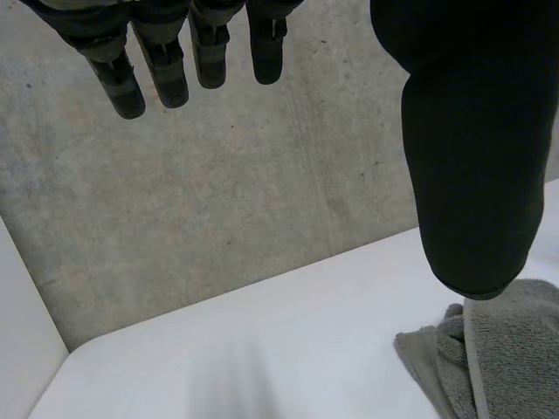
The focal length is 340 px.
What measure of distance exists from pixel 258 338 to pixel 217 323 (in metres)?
0.110

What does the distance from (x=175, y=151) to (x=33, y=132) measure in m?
0.235

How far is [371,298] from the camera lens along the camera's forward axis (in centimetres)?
54.3

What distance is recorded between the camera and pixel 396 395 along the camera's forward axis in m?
0.357

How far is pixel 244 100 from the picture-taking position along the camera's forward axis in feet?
2.116

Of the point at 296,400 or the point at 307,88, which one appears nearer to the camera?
the point at 296,400

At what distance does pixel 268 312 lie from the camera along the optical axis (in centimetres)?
59.1

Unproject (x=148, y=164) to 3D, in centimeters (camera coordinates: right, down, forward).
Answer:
(-24.4, -8.9, 63.2)

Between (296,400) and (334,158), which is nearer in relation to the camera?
(296,400)

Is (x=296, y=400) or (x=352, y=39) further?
(x=352, y=39)

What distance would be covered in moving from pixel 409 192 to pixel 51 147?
0.707 metres

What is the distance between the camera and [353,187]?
72.7 centimetres

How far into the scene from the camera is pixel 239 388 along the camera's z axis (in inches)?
16.99

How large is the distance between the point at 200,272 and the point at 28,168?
35.6cm

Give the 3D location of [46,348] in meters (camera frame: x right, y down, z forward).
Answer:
(-0.409, 0.239, 0.594)

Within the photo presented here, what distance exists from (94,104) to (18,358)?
426 millimetres

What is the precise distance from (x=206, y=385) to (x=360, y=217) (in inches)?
17.87

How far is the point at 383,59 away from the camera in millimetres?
685

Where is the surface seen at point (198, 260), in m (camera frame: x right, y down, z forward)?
(-0.164, 0.097, 0.689)

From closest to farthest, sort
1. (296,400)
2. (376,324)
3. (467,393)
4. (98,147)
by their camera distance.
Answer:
(467,393) < (296,400) < (376,324) < (98,147)

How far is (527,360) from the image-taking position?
284mm

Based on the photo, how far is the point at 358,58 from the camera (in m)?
0.673

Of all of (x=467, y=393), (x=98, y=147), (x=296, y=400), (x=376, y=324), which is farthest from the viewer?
(x=98, y=147)
